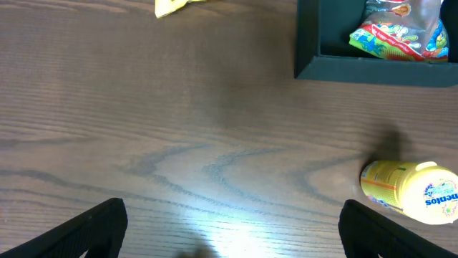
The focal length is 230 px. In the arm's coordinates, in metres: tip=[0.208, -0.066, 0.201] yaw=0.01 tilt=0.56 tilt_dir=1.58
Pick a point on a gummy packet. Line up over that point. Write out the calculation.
Gummy packet: pixel (401, 33)
Spot straight below the gripper: (229, 171)
Offset right in the image: about 0.199 m
Offset up in the image: about 0.165 m
Image right, in the arm's axes = (cos(yaw), sin(yaw)) = (cos(0.01), sin(0.01)) = (1.000, 0.010)
Image up, in the arm's axes = (-sin(yaw), cos(yaw)) = (-0.010, 1.000)
Move = offset right * image right + offset up * image up = 0.199 * (1.000, 0.010) + 0.165 * (-0.010, 1.000) = (0.197, 0.167) m
Target = tip + move = (0.208, -0.066) + (0.197, 0.167) = (0.405, 0.101) m
Distance to move = sqrt(0.197^2 + 0.167^2) = 0.258 m
Already lined up (within 0.02 m)? 0.258 >= 0.02, so no
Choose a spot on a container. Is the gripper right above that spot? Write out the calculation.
Container: pixel (412, 187)
Spot straight below the gripper: (229, 171)
Offset right in the image: about 0.170 m
Offset up in the image: about -0.006 m
Image right, in the arm's axes = (cos(yaw), sin(yaw)) = (cos(0.01), sin(0.01)) = (1.000, 0.010)
Image up, in the arm's axes = (-sin(yaw), cos(yaw)) = (-0.010, 1.000)
Move = offset right * image right + offset up * image up = 0.170 * (1.000, 0.010) + (-0.006) * (-0.010, 1.000) = (0.170, -0.004) m
Target = tip + move = (0.208, -0.066) + (0.170, -0.004) = (0.378, -0.070) m
Distance to move = sqrt(0.170^2 + (-0.004)^2) = 0.170 m
Lined up (within 0.02 m)? 0.170 >= 0.02, so no
